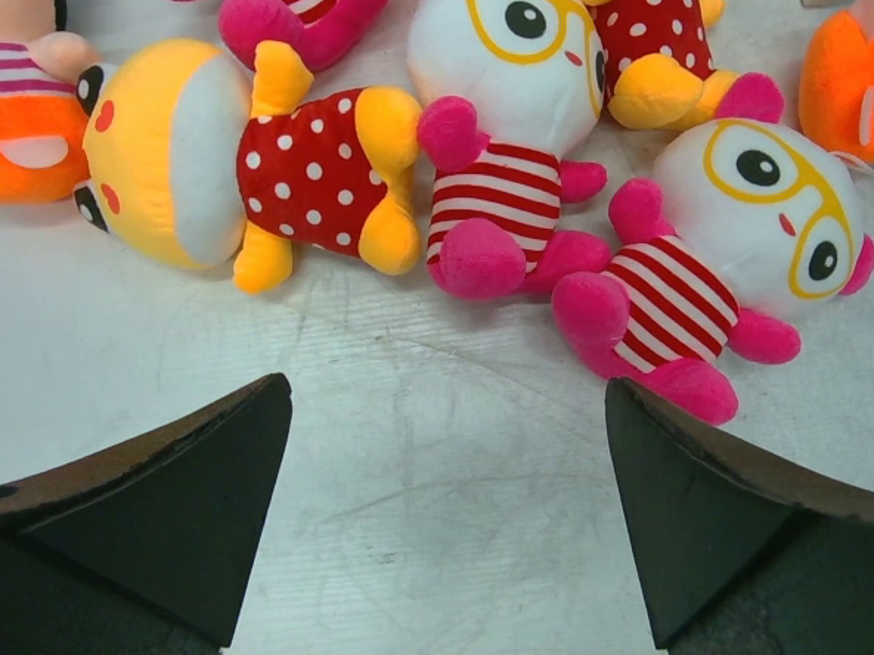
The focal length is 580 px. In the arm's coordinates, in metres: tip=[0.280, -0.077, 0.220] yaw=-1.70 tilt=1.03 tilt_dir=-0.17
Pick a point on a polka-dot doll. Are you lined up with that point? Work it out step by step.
Polka-dot doll: at (651, 15)
Where the gripper would land, going straight down: (446, 398)
Error right in the picture ~ 0.107 m
Error up in the picture ~ 0.202 m
Picture right, in the arm's axes = (cos(yaw), sin(yaw)) = (cos(-1.70), sin(-1.70)) = (-0.129, -0.992)
Picture up, in the arm's axes = (-sin(yaw), cos(yaw)) = (0.992, -0.129)
Move = error right * picture right + error up * picture up = 0.107 * (-0.129, -0.992) + 0.202 * (0.992, -0.129) = (0.187, -0.132) m
New position = tip + move = (0.280, -0.077) + (0.187, -0.132) = (0.467, -0.209) m
Distance to move = sqrt(0.187**2 + (-0.132)**2) = 0.229 m
Lined up (within 0.02 m)? 0.229 >= 0.02, so no
